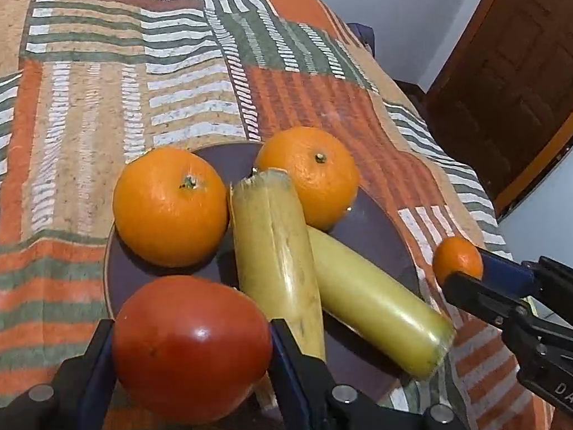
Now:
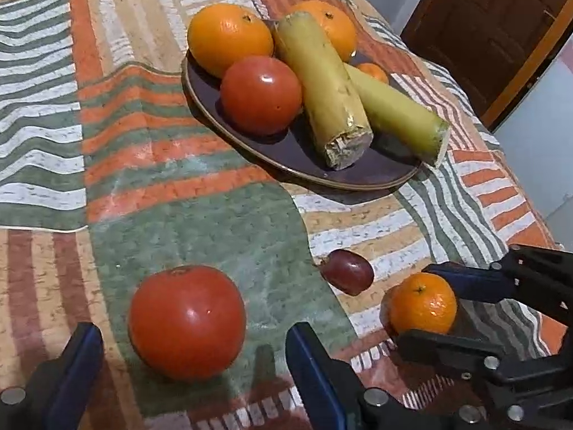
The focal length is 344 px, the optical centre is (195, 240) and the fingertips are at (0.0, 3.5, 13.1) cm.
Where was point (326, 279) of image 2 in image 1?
out of view
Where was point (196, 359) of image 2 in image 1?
out of view
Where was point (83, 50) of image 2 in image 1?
[11, 190]
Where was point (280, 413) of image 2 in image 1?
out of view
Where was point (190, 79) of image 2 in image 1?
[110, 262]
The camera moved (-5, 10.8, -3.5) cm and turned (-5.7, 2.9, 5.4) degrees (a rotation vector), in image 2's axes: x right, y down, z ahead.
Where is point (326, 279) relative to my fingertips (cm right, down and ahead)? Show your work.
In image 1: out of view, so can't triangulate
Depth ~ 16.4 cm
Right of the camera ~ 6.6 cm
Down from the camera ~ 2.0 cm
Offset = (right, down, depth) - fingertips = (6.6, 2.0, 16.4) - (0.0, 3.5, 13.1) = (6.6, -1.5, 3.3) cm
Between the fingers? no
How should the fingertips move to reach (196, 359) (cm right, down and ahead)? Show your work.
In image 1: out of view, so can't triangulate
Depth ~ 11.5 cm
Right of the camera = (x - centre x) * depth / focal length = (196 - 195) * 11.5 / 344 = 0.0 cm
Down from the camera = (y - centre y) * depth / focal length = (359 - 240) * 11.5 / 344 = 4.0 cm
Offset = (right, down, depth) - fingertips = (0.0, 4.0, 11.5) - (0.0, 3.5, 13.1) = (0.0, 0.5, -1.6) cm
Between the fingers? yes
